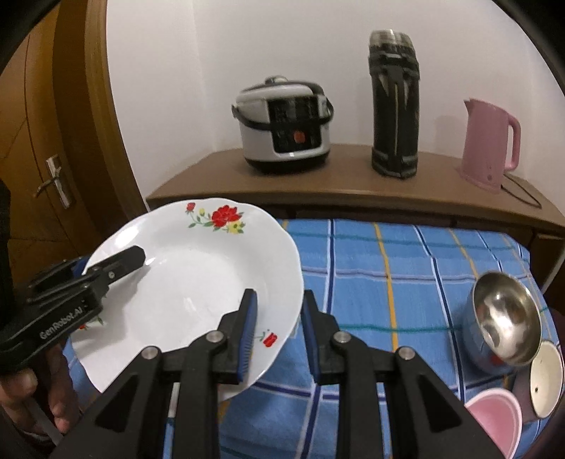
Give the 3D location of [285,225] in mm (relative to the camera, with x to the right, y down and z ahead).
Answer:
(17, -28, 375)

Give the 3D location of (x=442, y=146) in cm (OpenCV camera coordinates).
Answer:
(60.4, -34.3, 55.1)

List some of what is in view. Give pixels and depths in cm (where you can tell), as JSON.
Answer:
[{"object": "wooden cabinet", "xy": [353, 187], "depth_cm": 37.8}, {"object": "round white-lined dish", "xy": [547, 378]}, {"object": "pink bowl", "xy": [493, 420]}, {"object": "steel bowl", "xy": [505, 317]}, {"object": "blue checked tablecloth", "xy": [381, 275], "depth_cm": 26.1}]

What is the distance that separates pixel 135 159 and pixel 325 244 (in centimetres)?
47.9

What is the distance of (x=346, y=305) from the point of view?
23.4cm

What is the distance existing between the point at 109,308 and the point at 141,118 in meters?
0.509

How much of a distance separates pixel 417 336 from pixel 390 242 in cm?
16.4

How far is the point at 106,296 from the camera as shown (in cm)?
13.1

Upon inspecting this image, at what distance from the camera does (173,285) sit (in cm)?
15.2

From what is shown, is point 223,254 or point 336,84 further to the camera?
point 336,84

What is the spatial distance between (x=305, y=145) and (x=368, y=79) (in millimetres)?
411

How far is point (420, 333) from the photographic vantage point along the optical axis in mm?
186

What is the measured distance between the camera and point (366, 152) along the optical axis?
1.868 feet

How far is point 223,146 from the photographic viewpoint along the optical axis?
768 millimetres

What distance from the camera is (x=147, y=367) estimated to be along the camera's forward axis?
0.055m

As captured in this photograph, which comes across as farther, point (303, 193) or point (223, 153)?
point (223, 153)

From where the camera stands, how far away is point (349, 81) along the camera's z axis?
0.527m

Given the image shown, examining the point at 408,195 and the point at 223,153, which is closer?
the point at 408,195
